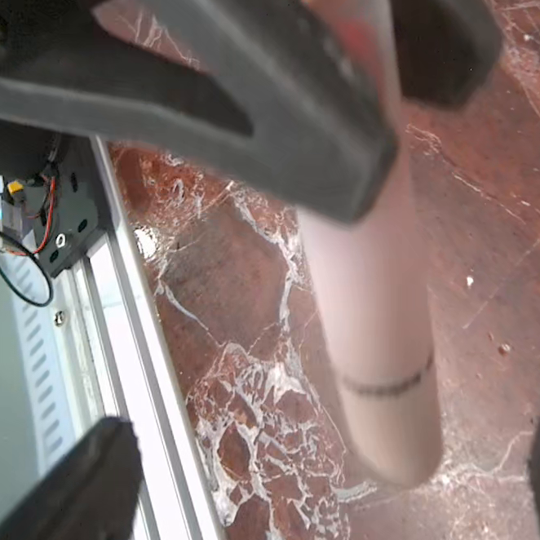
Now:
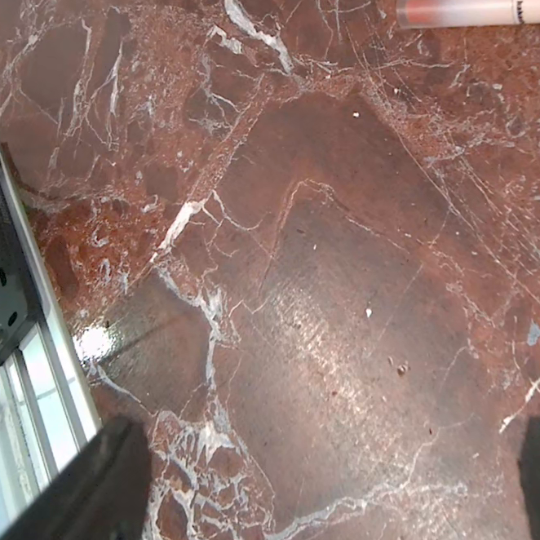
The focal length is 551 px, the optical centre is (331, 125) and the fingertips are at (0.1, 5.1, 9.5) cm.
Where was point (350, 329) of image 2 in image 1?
[446, 295]
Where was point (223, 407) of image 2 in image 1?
[295, 351]
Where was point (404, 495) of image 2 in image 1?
[494, 481]
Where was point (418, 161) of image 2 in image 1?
out of view
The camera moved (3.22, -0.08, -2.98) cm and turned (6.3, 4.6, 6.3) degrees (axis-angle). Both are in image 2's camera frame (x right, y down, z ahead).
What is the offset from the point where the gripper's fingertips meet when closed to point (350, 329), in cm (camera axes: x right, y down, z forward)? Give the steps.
Same point in image 1: (446, 295)
Lens distortion: small
Without the rotation = (446, 295) rotated by (-6.3, -4.6, -6.3) degrees = (426, 349)
Parallax in x = 426 - 350 = 76 px
Pixels from centre = 426 - 331 = 95 px
Depth = (focal length * move right - pixels from centre * move ahead) / parallax = (551 * 3.22 - 95 * (-2.98)) / 76 = (1774.22 - (-283.1)) / 76 = 2057.32 / 76 = 27.1 cm
Right of the camera: about 0.9 cm
Down from the camera: about 9.3 cm
Offset = (right, down, depth) - fingertips = (0.9, 9.3, 27.1) - (0.1, 5.1, 9.5) = (0.8, 4.2, 17.6) cm
Would closing now pinch that exact spot? no
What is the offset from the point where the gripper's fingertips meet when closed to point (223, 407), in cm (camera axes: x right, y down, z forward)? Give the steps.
Same point in image 1: (295, 351)
Lens distortion: small
Without the rotation = (295, 351) rotated by (-6.3, -4.6, -6.3) degrees = (277, 433)
Parallax in x = 277 - 223 = 54 px
Pixels from centre = 277 - 331 = -54 px
Depth = (focal length * move right - pixels from centre * move ahead) / parallax = (551 * 3.22 - (-54) * (-2.98)) / 54 = (1774.22 - 160.92) / 54 = 1613.3 / 54 = 29.9 cm
Right of the camera: about -5.9 cm
Down from the camera: about 14.2 cm
Offset = (right, down, depth) - fingertips = (-5.9, 14.2, 29.9) - (0.1, 5.1, 9.5) = (-6.0, 9.1, 20.4) cm
Would closing now pinch that exact spot? no
